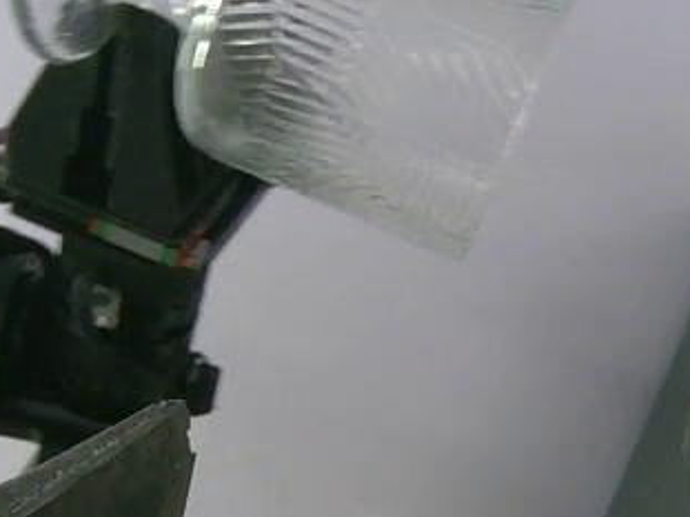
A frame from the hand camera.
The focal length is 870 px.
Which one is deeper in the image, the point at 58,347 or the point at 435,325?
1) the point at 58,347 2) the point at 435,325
2
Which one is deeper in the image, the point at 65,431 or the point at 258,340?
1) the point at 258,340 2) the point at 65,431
1
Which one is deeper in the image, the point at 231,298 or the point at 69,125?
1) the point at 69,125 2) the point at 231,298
2
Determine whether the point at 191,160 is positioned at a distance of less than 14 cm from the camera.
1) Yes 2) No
2
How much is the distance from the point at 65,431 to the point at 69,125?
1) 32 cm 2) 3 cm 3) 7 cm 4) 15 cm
4
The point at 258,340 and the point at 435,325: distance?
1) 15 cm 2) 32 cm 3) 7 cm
1
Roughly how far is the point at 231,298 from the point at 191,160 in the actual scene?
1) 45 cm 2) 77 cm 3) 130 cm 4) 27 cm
1
